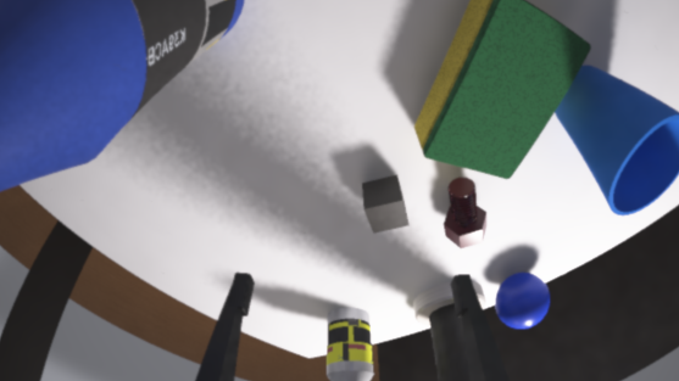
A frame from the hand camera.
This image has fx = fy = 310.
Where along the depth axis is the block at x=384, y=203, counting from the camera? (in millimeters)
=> 197 mm
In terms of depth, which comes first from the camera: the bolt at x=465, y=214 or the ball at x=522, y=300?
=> The bolt
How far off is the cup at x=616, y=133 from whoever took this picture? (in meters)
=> 0.106 m
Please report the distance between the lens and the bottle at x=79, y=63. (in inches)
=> 1.7 in
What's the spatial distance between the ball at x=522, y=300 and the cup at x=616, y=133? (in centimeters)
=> 22.4 cm
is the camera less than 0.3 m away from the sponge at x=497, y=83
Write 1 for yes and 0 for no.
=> 1
